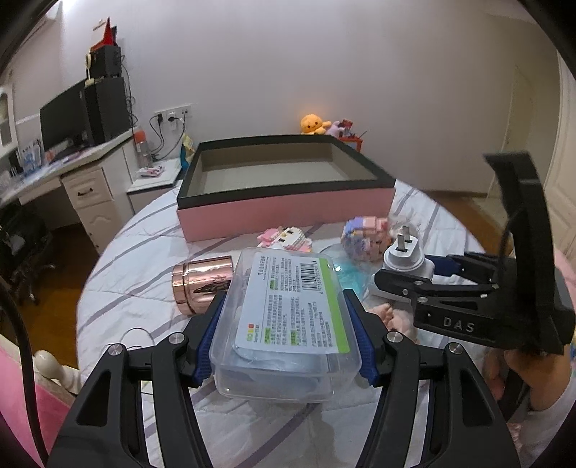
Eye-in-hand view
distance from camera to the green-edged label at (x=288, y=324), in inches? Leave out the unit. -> 3.5
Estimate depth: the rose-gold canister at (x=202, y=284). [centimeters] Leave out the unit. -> 15.2
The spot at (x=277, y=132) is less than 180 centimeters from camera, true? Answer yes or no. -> Yes
